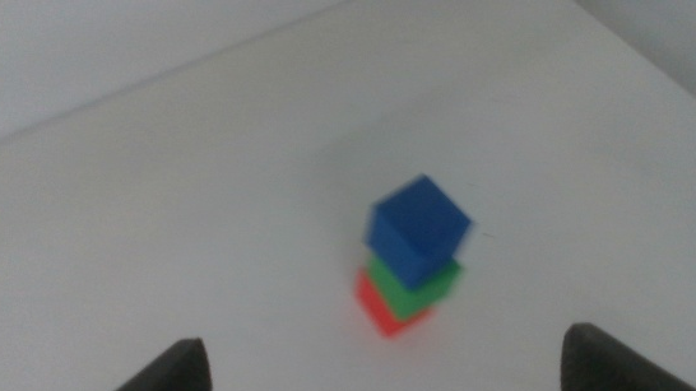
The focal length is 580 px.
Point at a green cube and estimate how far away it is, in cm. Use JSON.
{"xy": [409, 301], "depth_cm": 43.0}
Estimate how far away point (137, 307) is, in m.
0.49
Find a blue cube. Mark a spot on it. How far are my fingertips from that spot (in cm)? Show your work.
Where the fingertips would meet: at (395, 370), depth ≈ 11.9 cm
Blue cube: at (420, 224), depth ≈ 38.5 cm
Ahead = object depth - fingertip depth = 38.5 - 11.9 = 26.6 cm
Right of the fingertips ≈ 2.5 cm
Down from the fingertips ≈ -3.3 cm
Distance = √(ahead² + right² + down²) = √(26.6² + 2.5² + (-3.3)²) = 26.9 cm
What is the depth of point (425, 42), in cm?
71.3
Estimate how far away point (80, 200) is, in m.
0.54
